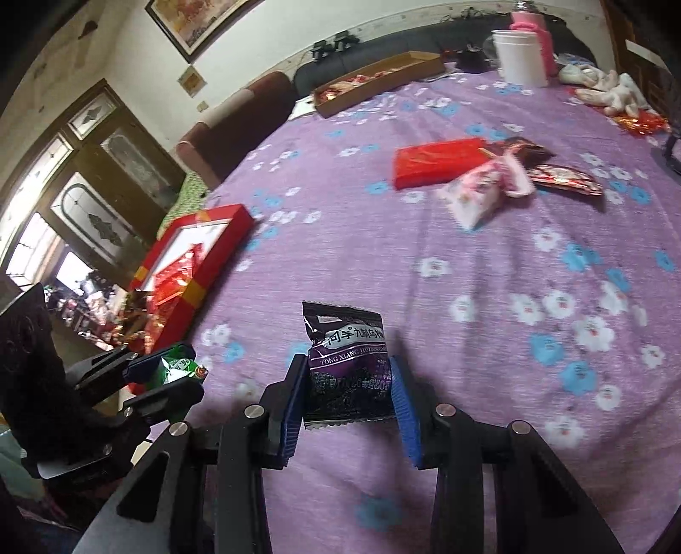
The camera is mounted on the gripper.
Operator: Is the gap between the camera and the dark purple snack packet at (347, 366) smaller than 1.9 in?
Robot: No
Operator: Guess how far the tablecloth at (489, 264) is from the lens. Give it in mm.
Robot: 151 mm
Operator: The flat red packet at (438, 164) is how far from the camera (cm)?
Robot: 20.4 cm
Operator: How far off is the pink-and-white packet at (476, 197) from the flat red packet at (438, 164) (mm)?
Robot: 62 mm
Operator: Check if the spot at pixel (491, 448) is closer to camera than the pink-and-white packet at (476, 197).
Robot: Yes
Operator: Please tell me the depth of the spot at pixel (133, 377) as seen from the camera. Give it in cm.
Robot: 13.1 cm
